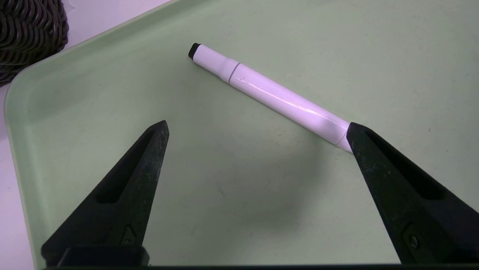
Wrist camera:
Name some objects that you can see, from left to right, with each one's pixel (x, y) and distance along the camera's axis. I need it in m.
brown wicker basket: [31, 31]; 0.174 m
green plastic tray: [241, 182]; 0.170 m
white marker pen: [310, 116]; 0.150 m

